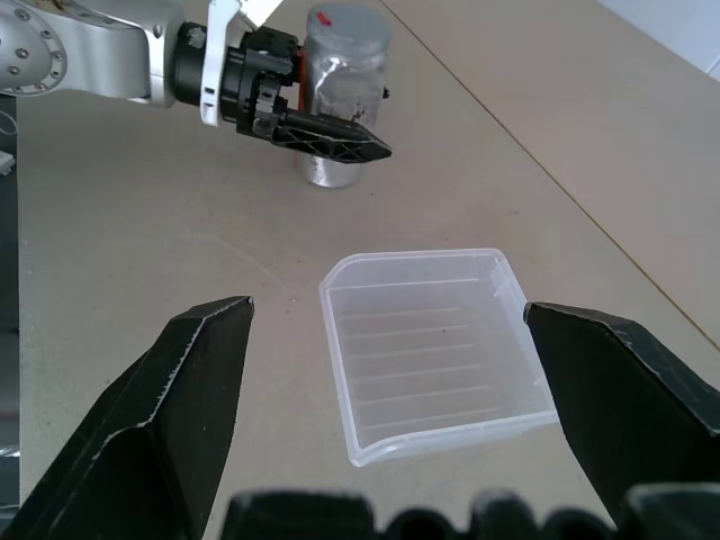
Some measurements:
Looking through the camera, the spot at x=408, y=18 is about 0.546 meters away.
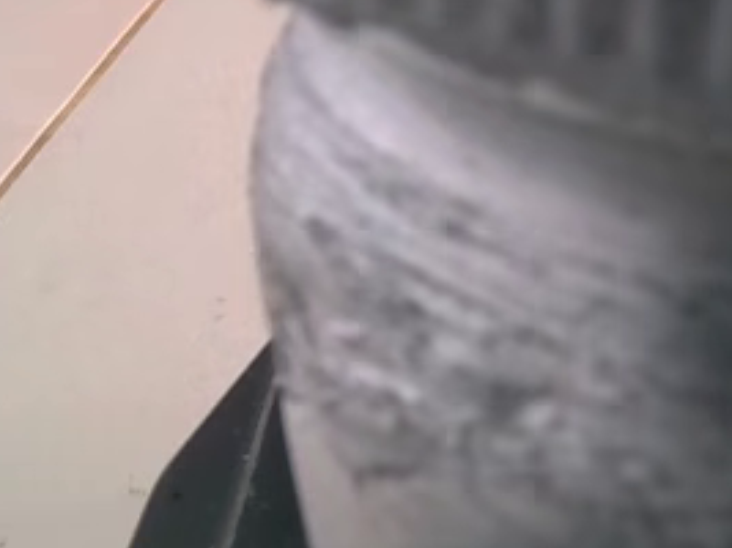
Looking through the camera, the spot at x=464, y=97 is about 0.058 meters away.
